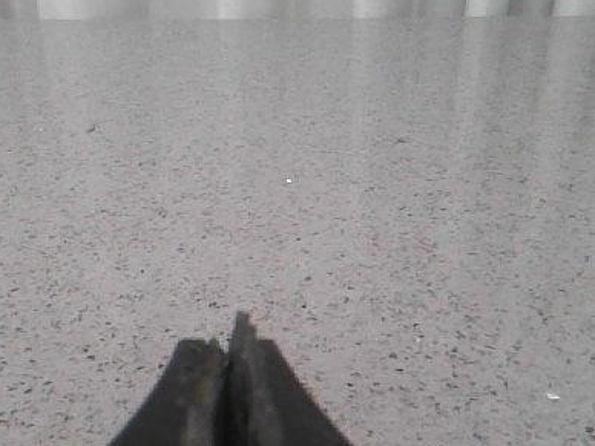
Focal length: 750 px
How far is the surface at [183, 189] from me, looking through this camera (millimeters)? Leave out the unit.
367
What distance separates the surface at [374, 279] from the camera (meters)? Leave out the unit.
0.296
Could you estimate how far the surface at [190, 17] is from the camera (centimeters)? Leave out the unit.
74.2
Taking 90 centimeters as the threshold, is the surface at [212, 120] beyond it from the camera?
no
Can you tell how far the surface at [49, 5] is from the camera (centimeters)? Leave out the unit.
71.7
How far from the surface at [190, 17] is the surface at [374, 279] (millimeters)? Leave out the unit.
518
